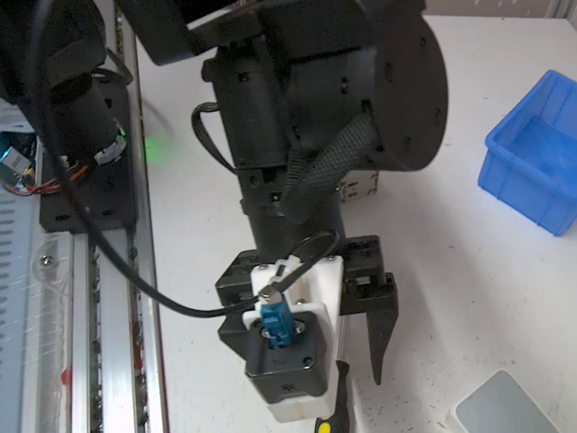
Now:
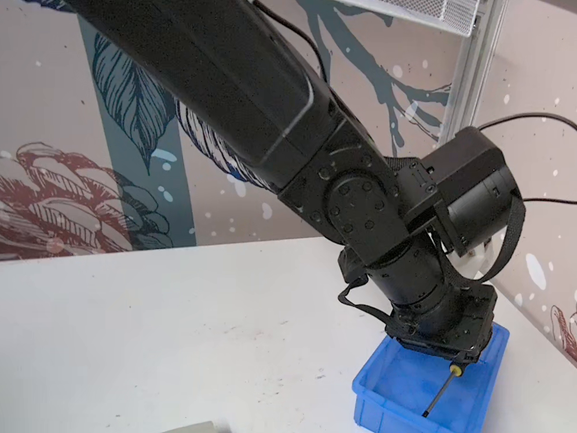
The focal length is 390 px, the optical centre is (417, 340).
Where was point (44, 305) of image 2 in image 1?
hidden
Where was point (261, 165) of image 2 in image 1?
moved
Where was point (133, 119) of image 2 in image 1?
out of view
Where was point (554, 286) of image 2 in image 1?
out of view
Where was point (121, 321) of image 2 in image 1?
hidden
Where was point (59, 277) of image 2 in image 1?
hidden
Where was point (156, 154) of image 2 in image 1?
out of view
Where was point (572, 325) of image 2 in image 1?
out of view
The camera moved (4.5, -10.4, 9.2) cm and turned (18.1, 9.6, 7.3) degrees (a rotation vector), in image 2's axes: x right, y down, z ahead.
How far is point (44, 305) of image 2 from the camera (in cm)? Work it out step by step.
Same point in image 1: hidden, so can't triangulate
Depth by eye ~ 43.2 cm
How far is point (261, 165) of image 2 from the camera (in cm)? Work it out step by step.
Same point in image 1: it moved, so can't triangulate
Depth by eye ~ 20.6 cm
